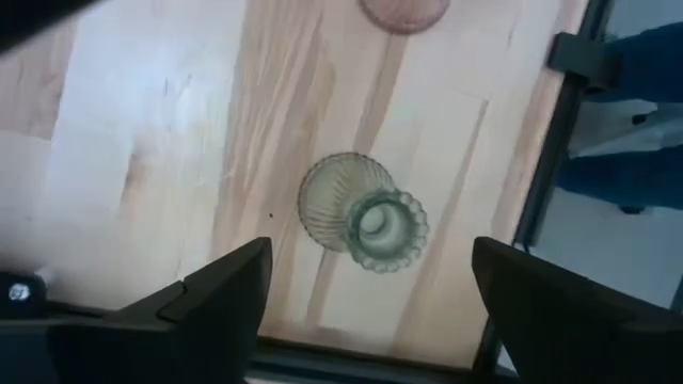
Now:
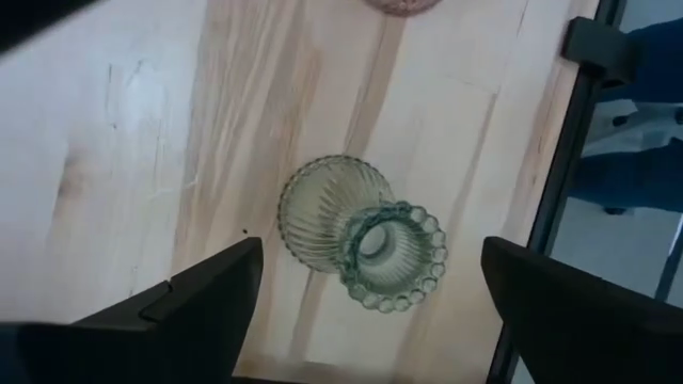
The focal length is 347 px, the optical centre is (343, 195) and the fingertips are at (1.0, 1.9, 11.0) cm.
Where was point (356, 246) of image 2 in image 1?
[358, 222]
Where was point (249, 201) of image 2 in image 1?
[274, 189]
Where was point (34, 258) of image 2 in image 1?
[107, 233]
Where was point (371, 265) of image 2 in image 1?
[371, 239]
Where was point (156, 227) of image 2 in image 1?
[200, 210]
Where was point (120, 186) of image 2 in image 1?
[172, 176]
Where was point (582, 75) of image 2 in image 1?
[566, 83]
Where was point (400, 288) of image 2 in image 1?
[392, 254]
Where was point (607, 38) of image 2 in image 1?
[588, 51]
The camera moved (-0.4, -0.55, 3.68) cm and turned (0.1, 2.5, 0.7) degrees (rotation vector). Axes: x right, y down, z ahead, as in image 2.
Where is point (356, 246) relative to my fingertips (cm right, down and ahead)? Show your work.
Match in image 1: (358, 222)
Lens distortion: small
Without the rotation = (358, 222) rotated by (-0.1, -2.5, -0.7) degrees = (343, 222)
Disparity in y = 222 - 246 = -24 px
Pixels from centre = 222 - 195 = 27 px
Depth = (focal length * move down - pixels from centre * move ahead) / disparity = (347 * (-0.55) - 27 * 3.68) / (-24) = (-190.85 - 99.36) / (-24) = -290.21 / (-24) = 12.1 cm
Right of the camera = (x - centre x) * depth / focal length = (356 - 343) * 12.1 / 347 = 0.5 cm
Down from the camera = (y - centre y) * depth / focal length = (246 - 195) * 12.1 / 347 = 1.8 cm
Offset = (right, down, depth) - fingertips = (0.5, 1.8, 12.1) - (1.0, 1.9, 11.0) = (-0.5, -0.1, 1.1) cm
Between the fingers? maybe
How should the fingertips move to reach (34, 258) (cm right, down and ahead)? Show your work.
Match in image 1: (107, 233)
Lens distortion: small
Without the rotation = (107, 233) rotated by (-0.1, -2.5, -0.7) degrees = (85, 238)
Disparity in x = 85 - 34 = 51 px
Pixels from centre = 85 - 343 = -258 px
Depth = (focal length * move right - pixels from centre * move ahead) / disparity = (347 * (-0.4) - (-258) * 3.68) / 51 = (-138.8 - (-949.44)) / 51 = 810.64 / 51 = 15.9 cm
Right of the camera: about -14.4 cm
Down from the camera: about 3.0 cm
Offset = (right, down, depth) - fingertips = (-14.4, 3.0, 15.9) - (1.0, 1.9, 11.0) = (-15.4, 1.1, 4.9) cm
Between the fingers? no
